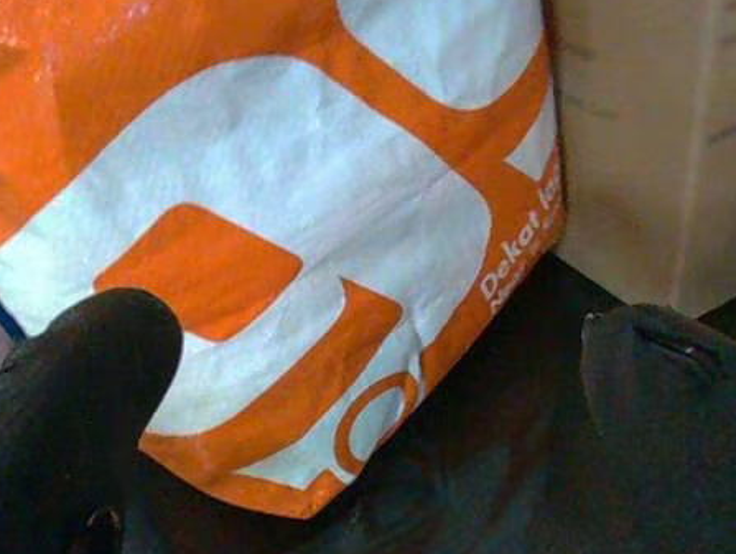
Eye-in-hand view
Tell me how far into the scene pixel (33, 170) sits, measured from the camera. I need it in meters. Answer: 0.23 m.
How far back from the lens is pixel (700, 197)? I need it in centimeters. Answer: Depth: 36 cm.
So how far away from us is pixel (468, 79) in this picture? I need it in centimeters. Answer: Looks like 29 cm.
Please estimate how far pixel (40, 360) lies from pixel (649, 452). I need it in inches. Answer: 3 in
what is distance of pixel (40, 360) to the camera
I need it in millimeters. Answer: Close to 72 mm.
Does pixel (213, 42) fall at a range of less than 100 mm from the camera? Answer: no
